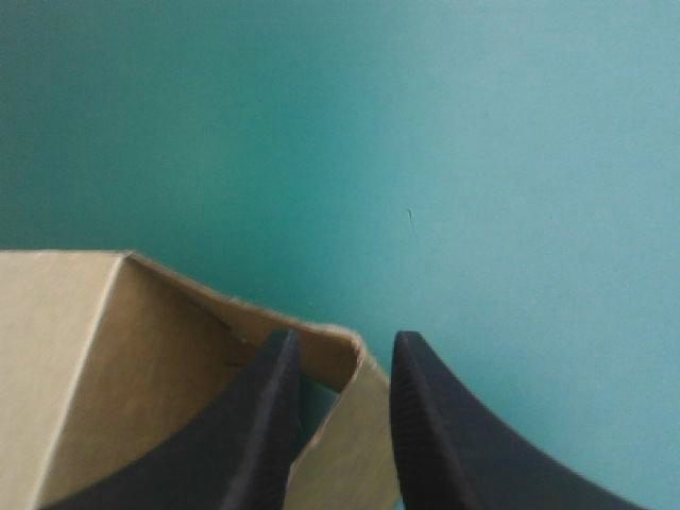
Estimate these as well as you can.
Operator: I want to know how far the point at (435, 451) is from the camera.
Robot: Maybe 7.7 cm.
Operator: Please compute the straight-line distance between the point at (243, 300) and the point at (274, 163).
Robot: My estimate is 10.9 cm.
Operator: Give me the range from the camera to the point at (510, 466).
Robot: That's 7.0 cm.
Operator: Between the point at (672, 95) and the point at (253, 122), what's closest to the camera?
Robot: The point at (672, 95), I think.
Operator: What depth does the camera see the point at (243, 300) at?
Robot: Looks like 38.3 cm.
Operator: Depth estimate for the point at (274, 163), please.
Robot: That's 41.1 cm.
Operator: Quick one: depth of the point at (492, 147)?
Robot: It's roughly 36.7 cm from the lens.
